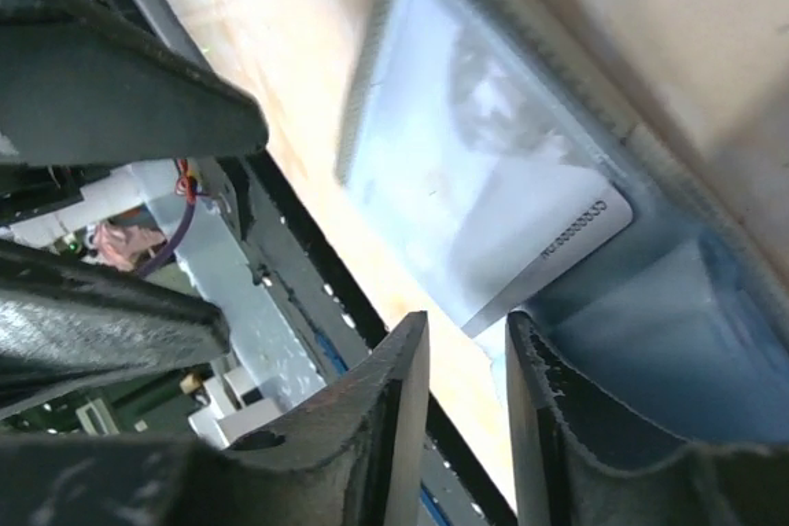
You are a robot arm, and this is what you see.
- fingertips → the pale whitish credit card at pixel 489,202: 37 millimetres
